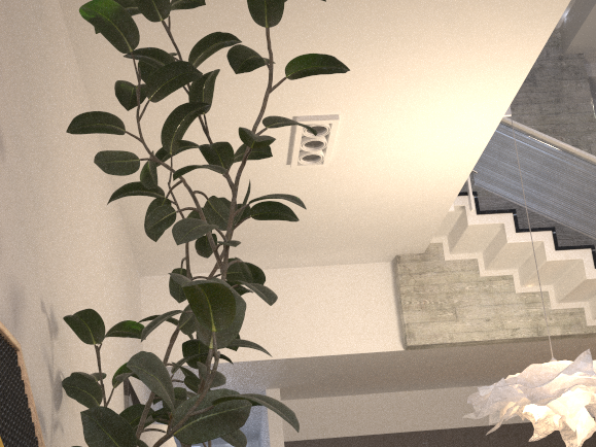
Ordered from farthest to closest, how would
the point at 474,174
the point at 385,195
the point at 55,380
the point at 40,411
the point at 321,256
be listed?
the point at 321,256 > the point at 474,174 > the point at 385,195 > the point at 55,380 > the point at 40,411

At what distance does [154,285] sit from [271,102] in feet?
10.0

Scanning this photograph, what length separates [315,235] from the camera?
7.40 metres

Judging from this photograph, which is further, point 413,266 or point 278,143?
point 413,266

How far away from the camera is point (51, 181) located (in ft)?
12.2

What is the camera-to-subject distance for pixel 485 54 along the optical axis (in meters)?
5.08

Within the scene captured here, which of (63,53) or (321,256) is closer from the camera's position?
(63,53)

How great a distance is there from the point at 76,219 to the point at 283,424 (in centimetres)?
557

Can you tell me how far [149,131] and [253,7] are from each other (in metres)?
3.01

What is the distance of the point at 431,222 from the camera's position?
7.37 m

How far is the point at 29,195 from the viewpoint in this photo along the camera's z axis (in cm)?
323

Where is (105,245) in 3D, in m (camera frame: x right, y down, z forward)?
(-1.15, 0.13, 5.47)

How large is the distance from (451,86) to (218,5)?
1.57m

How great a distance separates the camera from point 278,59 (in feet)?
16.2

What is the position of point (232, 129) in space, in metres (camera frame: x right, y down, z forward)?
(-0.40, -0.57, 5.62)

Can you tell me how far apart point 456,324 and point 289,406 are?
247 centimetres

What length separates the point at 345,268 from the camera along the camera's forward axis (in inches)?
320

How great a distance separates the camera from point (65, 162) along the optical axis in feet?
13.6

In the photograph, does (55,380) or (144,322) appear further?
(144,322)

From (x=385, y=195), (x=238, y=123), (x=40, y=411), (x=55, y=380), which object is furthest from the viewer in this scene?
(x=385, y=195)

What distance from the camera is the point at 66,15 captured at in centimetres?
444

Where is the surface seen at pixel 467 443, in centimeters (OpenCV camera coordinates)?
(173, 224, 912)

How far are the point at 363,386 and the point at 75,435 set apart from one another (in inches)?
224
